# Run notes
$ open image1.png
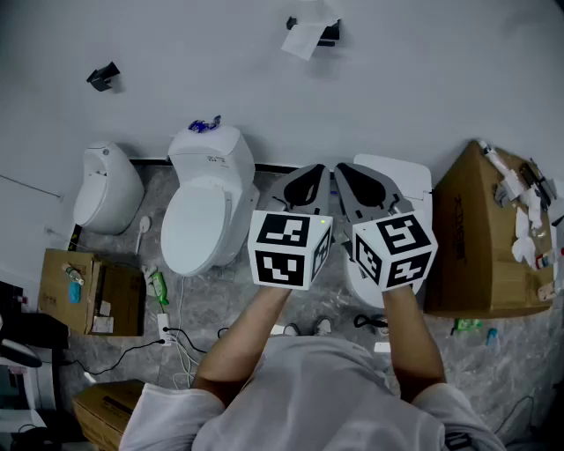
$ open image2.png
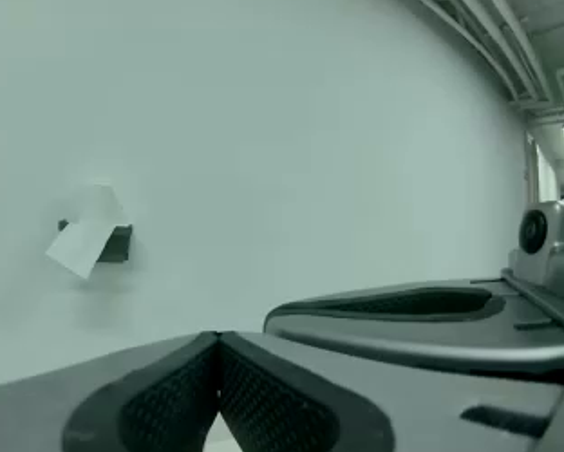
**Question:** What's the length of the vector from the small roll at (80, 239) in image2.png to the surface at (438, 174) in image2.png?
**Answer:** Straight line: 168.2 cm.

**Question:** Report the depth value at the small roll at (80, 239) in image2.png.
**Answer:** About 47.7 cm.

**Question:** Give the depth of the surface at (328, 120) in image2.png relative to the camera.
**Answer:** The surface at (328, 120) in image2.png sits about 100.0 cm away.

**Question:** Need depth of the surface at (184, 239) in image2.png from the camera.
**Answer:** 72.2 cm.

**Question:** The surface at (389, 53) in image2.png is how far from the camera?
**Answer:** Roughly 124.3 cm.

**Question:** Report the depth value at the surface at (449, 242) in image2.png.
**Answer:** It's 159.9 cm away.

